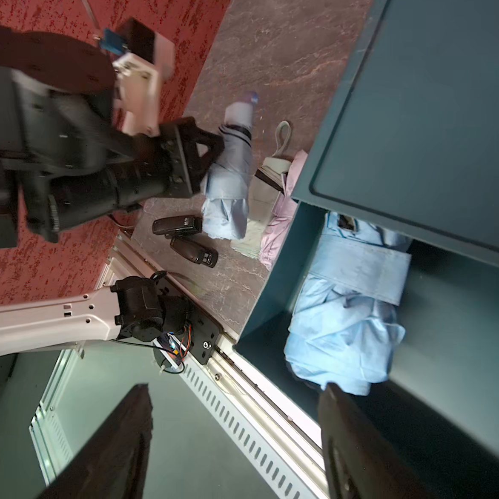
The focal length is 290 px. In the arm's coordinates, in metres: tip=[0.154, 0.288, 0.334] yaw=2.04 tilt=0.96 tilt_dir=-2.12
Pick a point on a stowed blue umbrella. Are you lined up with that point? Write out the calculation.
Stowed blue umbrella: at (345, 325)
Where the gripper would land if lowered vertically: (344, 370)
Gap right in the image ≈ 0.006 m
Gap up in the image ≈ 0.026 m
Image right, in the arm's axes = (cos(yaw), sin(yaw)) = (cos(2.04), sin(2.04)) = (-0.452, 0.892)
Image up, in the arm's axes = (-sin(yaw), cos(yaw)) = (-0.892, -0.452)
Move = gap right × image right + gap up × image up = 0.006 × (-0.452, 0.892) + 0.026 × (-0.892, -0.452) = (-0.026, -0.006) m
Target = tip + move = (0.154, 0.288) + (-0.026, -0.006) = (0.128, 0.282) m
Distance to move = √((-0.026)² + (-0.006)²) = 0.027 m
Lined up (within 0.02 m)? 0.027 ≥ 0.02, so no
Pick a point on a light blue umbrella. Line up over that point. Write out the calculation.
Light blue umbrella: at (227, 182)
Where the gripper would land if lowered vertically: (344, 370)
Gap right in the image ≈ -0.120 m
Gap up in the image ≈ 0.179 m
Image right, in the arm's axes = (cos(yaw), sin(yaw)) = (cos(2.04), sin(2.04)) = (-0.452, 0.892)
Image up, in the arm's axes = (-sin(yaw), cos(yaw)) = (-0.892, -0.452)
Move = gap right × image right + gap up × image up = -0.120 × (-0.452, 0.892) + 0.179 × (-0.892, -0.452) = (-0.105, -0.188) m
Target = tip + move = (0.154, 0.288) + (-0.105, -0.188) = (0.049, 0.100) m
Distance to move = √((-0.105)² + (-0.188)²) = 0.215 m
Lined up before the move (within 0.02 m)? 0.215 ≥ 0.02, so no
